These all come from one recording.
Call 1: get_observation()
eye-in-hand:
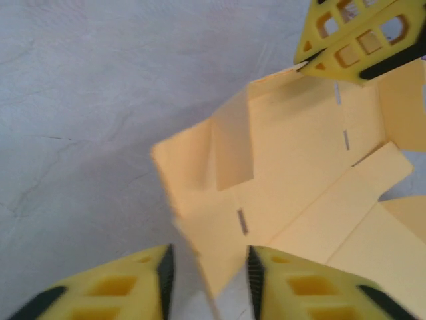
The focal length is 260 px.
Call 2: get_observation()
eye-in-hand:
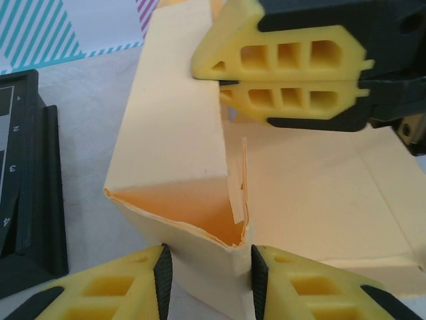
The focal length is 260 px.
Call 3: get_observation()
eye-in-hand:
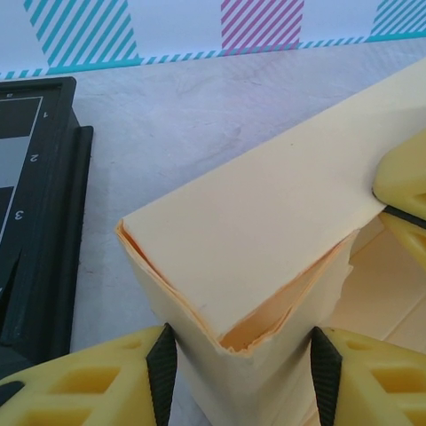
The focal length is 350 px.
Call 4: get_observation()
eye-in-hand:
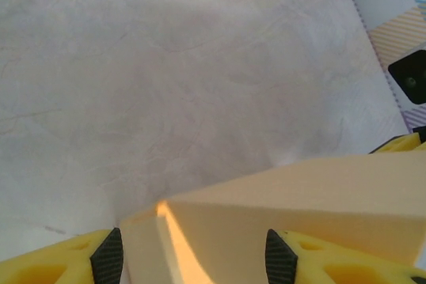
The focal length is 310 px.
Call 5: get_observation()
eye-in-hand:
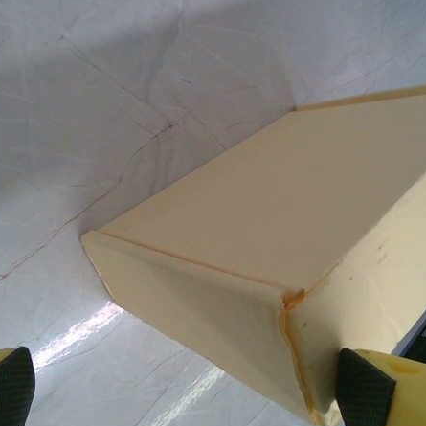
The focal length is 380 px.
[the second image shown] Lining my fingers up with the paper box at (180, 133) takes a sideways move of 0.01 m left.
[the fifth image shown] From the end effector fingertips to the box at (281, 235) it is 0.04 m.
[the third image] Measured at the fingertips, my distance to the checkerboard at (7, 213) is 0.13 m.
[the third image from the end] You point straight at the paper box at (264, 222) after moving 0.00 m right and 0.04 m up.
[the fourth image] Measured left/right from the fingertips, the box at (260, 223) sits 0.02 m right.
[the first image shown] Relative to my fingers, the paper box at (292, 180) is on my right.
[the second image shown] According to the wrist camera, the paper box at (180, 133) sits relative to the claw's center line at 0.04 m up.
